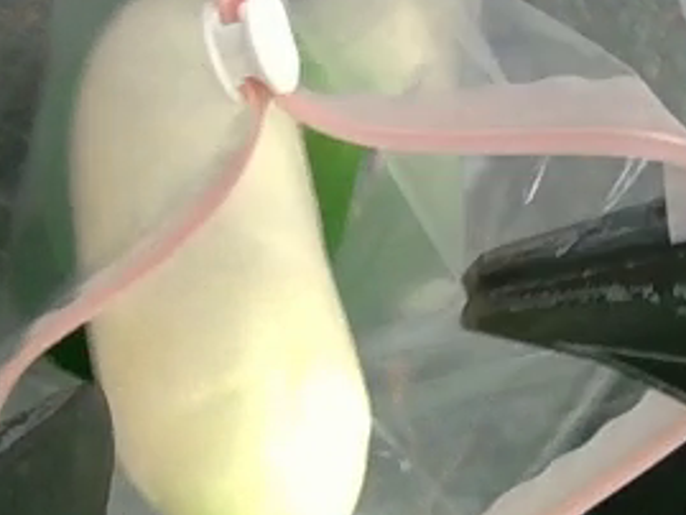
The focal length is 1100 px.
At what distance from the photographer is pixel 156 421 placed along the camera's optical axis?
22.1 centimetres

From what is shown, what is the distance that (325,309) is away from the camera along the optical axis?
8.91 inches

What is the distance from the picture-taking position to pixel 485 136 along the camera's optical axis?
0.550ft

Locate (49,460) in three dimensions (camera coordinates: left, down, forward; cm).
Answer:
(3.3, 2.3, 12.7)

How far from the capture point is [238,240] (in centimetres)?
22.0

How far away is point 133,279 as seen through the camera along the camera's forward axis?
0.217 m

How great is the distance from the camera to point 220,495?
21.9 cm

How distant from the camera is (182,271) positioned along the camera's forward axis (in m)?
0.219

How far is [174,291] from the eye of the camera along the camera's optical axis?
21.9 cm

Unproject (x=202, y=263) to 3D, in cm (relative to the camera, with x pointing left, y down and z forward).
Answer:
(2.7, 0.1, 21.9)

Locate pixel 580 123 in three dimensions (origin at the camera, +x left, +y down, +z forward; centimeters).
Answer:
(-3.7, -2.1, 16.8)

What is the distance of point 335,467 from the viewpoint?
22.4 cm
